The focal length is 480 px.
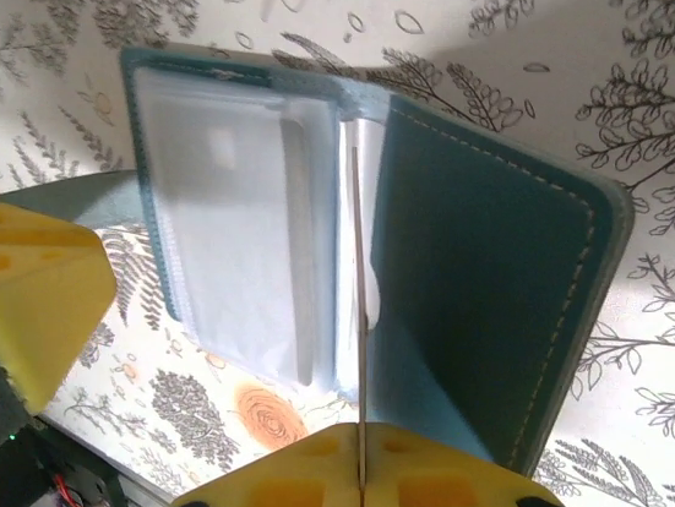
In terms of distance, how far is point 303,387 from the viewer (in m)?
0.160

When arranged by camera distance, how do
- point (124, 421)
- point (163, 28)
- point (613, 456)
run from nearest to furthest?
1. point (613, 456)
2. point (163, 28)
3. point (124, 421)

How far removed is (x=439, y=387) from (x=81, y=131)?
6.39 inches

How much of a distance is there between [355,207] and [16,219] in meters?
0.093

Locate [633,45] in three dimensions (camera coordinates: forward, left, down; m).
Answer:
(0.085, -0.054, -0.038)

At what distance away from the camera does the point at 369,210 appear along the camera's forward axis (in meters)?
0.121

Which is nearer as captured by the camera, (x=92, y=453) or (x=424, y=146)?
(x=424, y=146)

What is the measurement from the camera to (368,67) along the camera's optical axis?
0.114m

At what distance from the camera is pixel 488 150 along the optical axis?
95 mm

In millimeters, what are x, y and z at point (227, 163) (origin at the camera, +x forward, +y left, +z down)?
(133, 30, -25)

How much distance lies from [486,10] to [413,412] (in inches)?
3.84

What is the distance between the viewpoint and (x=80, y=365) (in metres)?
0.288

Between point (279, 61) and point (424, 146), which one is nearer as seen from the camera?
point (424, 146)

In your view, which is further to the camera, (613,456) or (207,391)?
(207,391)

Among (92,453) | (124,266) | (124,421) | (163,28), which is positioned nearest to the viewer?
(163,28)

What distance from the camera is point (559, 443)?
0.424 feet

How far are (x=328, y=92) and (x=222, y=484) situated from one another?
9.1 cm

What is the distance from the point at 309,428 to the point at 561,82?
0.152 meters

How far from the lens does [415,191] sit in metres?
0.108

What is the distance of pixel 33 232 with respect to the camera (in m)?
0.130

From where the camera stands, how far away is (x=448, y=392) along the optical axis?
116 mm

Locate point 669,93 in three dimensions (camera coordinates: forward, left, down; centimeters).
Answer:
(8.5, -6.1, -2.9)

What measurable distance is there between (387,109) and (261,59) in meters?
0.041
